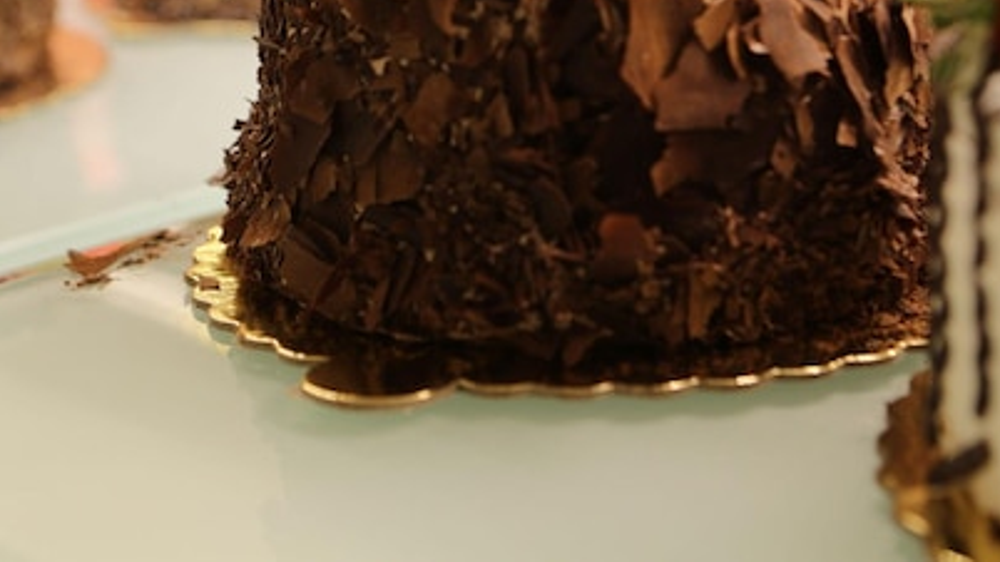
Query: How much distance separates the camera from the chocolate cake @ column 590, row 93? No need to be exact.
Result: Somewhere near 66 cm.
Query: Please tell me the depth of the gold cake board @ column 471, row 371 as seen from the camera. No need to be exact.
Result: Estimated at 68 cm.
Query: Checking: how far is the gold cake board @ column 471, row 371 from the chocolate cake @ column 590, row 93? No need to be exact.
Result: Close to 8 cm.
